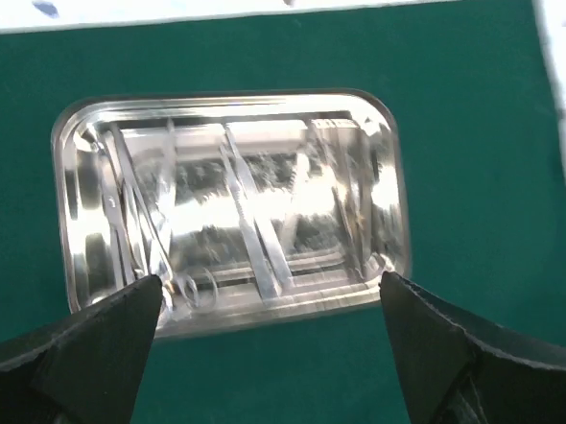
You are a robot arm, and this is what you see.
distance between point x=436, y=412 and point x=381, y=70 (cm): 28.4
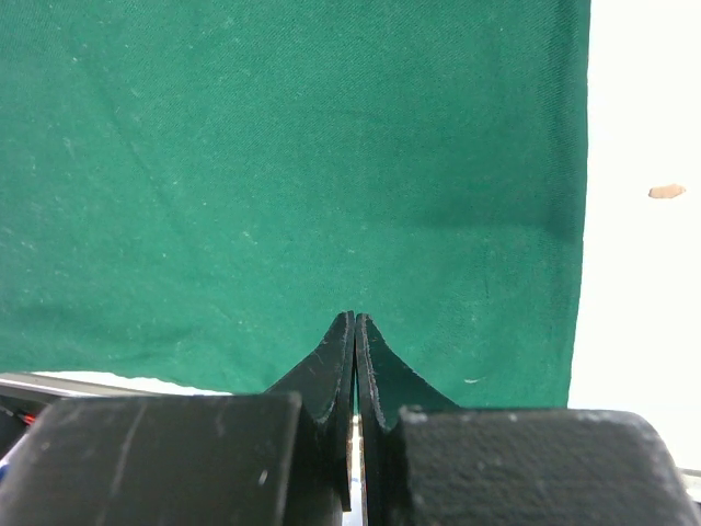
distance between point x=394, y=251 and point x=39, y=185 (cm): 19.5
